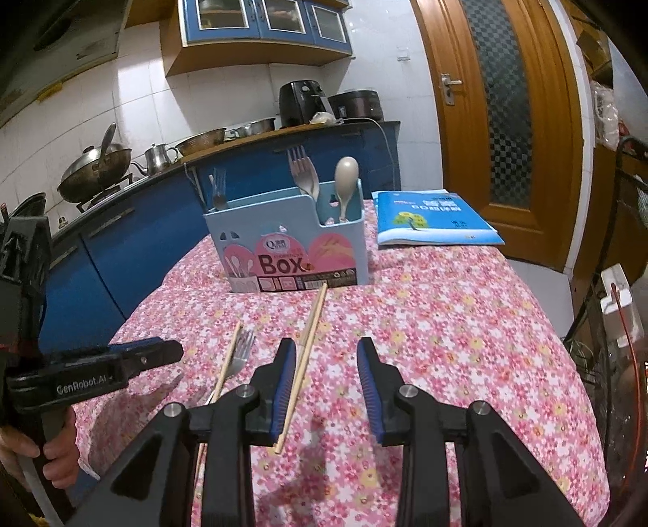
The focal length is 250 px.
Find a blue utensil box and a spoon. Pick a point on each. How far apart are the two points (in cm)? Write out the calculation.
Blue utensil box: at (275, 242), depth ≈ 26.4 cm
Spoon: at (347, 165), depth ≈ 27.0 cm
Difference in the image plane ≈ 12.4 cm
Depth difference = 27.0 − 26.4 = 0.6 cm
Distance = √(difference in the image plane² + depth difference²) = √(12.4² + 0.6²) = 12.4 cm
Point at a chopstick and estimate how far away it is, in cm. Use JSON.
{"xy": [311, 326], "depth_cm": 23.6}
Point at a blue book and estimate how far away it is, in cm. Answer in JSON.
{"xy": [410, 218], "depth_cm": 38.7}
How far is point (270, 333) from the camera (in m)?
0.240
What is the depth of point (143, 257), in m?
0.559
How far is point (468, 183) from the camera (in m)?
1.115
